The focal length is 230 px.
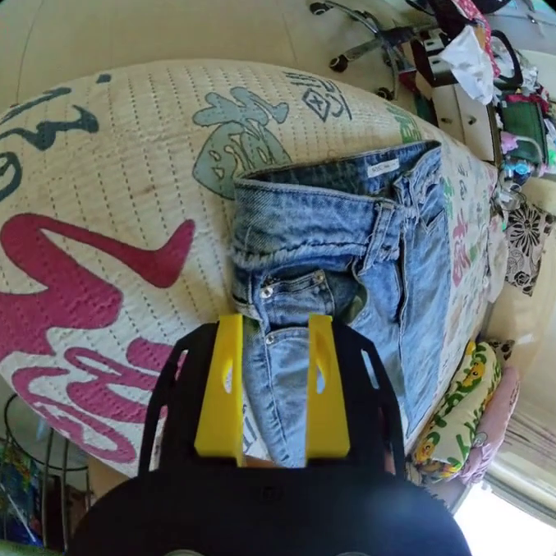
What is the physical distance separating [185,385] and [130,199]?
9.4 centimetres

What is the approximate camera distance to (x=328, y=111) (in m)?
0.171

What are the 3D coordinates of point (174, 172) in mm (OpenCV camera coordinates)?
(-55, -59, 113)

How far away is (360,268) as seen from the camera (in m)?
0.193

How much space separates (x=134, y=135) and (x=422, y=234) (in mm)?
337

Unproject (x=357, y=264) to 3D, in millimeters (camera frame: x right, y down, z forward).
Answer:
(68, -12, 191)

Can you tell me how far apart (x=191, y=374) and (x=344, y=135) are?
21.7 cm

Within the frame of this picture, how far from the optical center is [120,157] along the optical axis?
0.093 m

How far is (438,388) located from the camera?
29.65 inches

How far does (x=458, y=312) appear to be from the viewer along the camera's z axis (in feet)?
1.993

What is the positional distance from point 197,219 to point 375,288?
18.7 centimetres

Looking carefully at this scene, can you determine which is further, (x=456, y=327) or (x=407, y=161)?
(x=456, y=327)

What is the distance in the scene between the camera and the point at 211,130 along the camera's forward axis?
119mm

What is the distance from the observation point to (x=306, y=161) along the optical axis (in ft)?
0.538

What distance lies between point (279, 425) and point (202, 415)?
0.577 feet

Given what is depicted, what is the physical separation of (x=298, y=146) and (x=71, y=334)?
0.187m

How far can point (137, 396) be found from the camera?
0.114 metres

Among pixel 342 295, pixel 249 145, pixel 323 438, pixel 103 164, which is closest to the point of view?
pixel 323 438

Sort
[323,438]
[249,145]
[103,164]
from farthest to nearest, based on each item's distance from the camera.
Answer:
[249,145]
[103,164]
[323,438]

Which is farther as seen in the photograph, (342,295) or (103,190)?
(342,295)

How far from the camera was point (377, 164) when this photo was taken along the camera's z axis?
0.655 ft

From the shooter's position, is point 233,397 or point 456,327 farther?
point 456,327

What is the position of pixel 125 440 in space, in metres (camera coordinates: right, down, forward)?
(-0.106, 0.107, 0.110)
